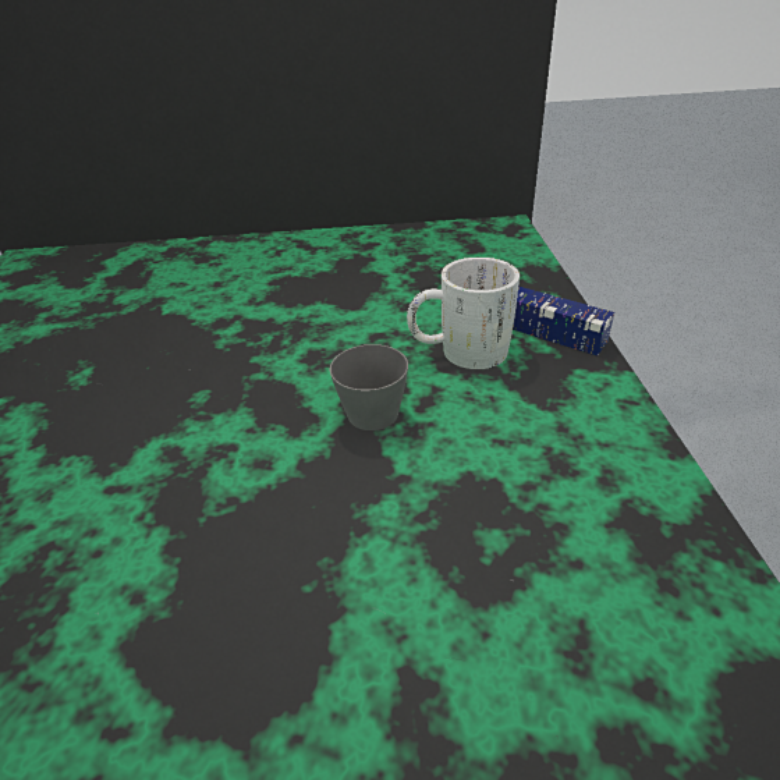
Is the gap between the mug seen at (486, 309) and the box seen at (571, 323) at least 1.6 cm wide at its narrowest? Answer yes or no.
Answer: Yes.
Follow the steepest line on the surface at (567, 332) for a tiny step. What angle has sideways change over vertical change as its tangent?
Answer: 0°.
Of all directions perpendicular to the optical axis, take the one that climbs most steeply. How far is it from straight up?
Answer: 38°.
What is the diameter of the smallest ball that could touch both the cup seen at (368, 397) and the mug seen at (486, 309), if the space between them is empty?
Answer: 6.3 cm.
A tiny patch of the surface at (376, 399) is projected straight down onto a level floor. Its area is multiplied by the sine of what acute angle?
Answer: 10°.
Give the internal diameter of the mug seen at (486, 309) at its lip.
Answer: 7.4 cm.
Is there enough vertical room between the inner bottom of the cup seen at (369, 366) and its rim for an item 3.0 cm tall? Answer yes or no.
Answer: Yes.
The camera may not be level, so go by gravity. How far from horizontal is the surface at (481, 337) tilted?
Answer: 87°.
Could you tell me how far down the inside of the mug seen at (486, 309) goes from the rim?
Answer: 9.4 cm.
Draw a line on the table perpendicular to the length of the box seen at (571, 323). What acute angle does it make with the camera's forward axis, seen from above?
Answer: 36°.
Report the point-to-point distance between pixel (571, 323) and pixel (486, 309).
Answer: 12.3 cm.
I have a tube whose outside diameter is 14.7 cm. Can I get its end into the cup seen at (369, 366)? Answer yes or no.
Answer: No.
